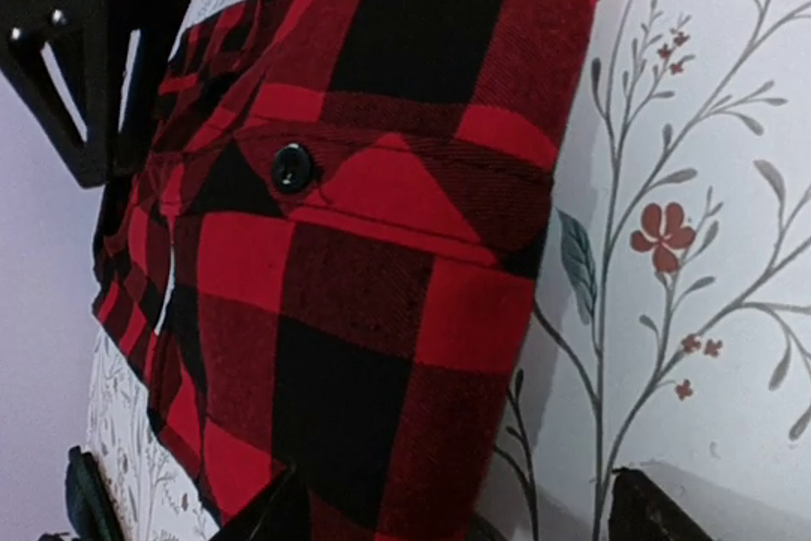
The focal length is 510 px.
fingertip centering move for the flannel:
Left: 1.1 inches, up: 1.8 inches
